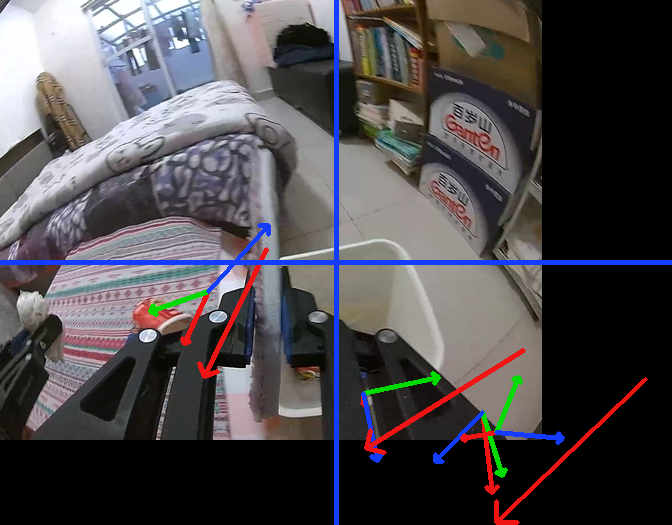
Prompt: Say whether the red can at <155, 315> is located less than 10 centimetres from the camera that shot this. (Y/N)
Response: N

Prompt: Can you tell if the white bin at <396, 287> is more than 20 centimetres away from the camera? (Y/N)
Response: Y

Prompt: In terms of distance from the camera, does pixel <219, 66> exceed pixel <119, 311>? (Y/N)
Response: Y

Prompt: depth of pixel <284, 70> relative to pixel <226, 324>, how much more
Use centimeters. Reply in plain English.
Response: By about 139 centimetres.

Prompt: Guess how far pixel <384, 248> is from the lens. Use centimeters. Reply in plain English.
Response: It's roughly 31 centimetres from the lens.

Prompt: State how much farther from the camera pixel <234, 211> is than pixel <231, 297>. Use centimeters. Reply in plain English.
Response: by 41 centimetres

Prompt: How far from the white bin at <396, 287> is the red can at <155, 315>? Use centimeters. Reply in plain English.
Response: Approximately 36 centimetres.

